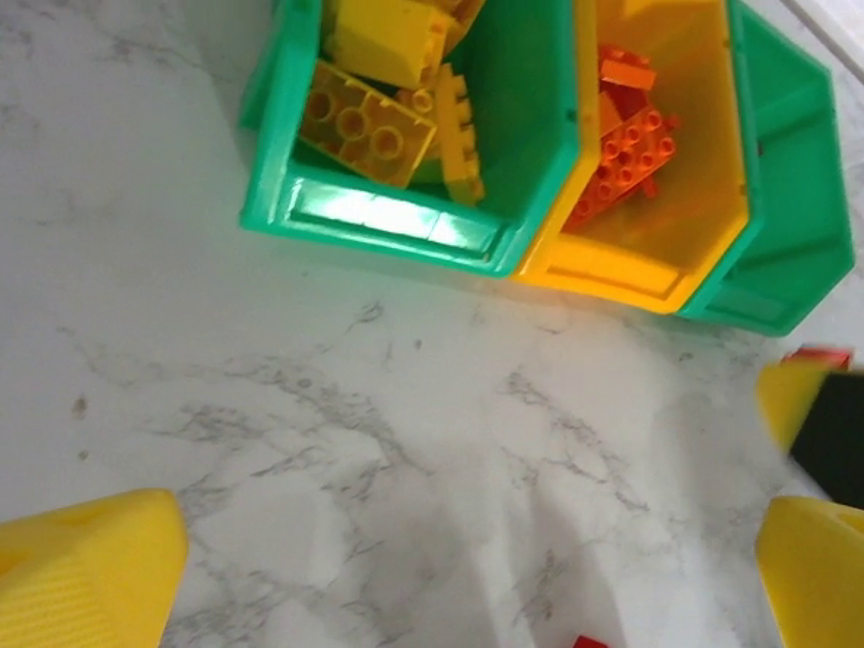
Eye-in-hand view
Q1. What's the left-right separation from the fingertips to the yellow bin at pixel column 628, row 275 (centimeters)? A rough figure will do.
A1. right 8

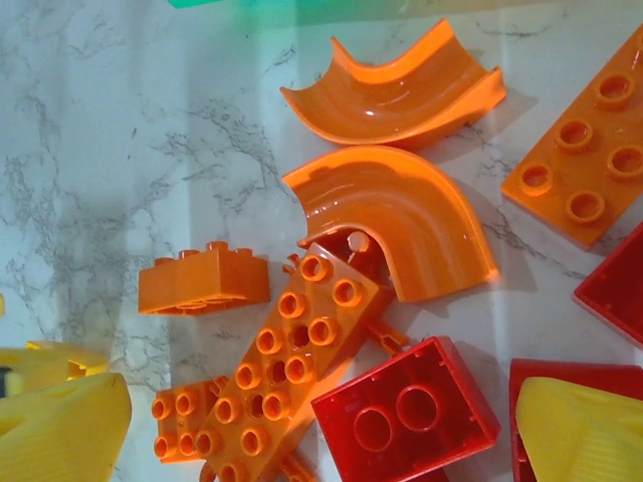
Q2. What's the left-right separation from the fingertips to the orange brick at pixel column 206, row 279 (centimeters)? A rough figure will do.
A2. left 5

